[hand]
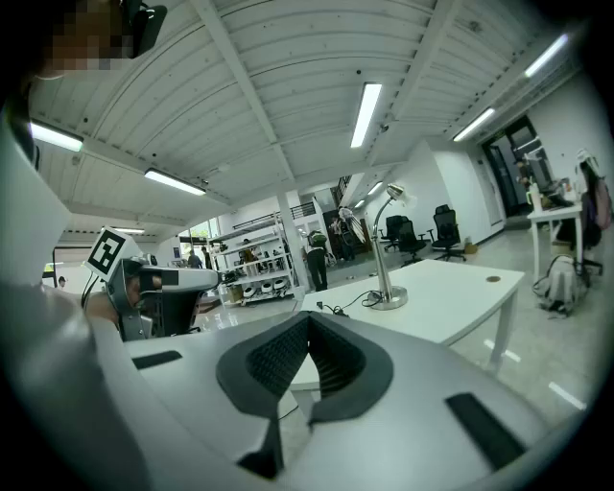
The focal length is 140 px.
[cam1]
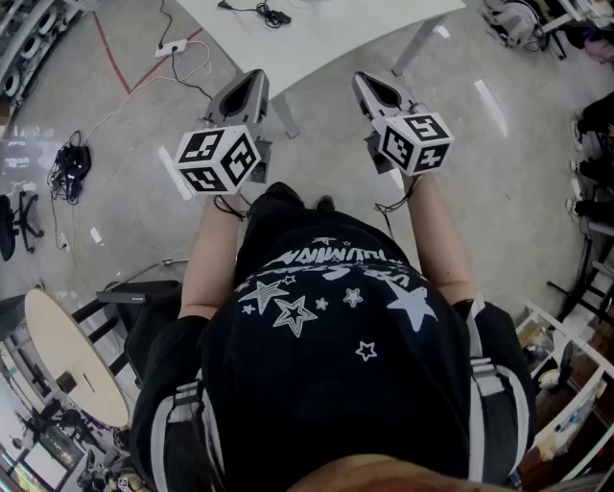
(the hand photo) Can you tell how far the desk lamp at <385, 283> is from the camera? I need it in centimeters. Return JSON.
{"value_cm": 47}
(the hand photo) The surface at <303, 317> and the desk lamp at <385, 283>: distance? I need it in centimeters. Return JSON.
{"value_cm": 48}
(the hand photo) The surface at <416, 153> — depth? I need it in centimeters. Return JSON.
{"value_cm": 276}
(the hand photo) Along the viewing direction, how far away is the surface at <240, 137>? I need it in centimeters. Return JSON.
{"value_cm": 178}
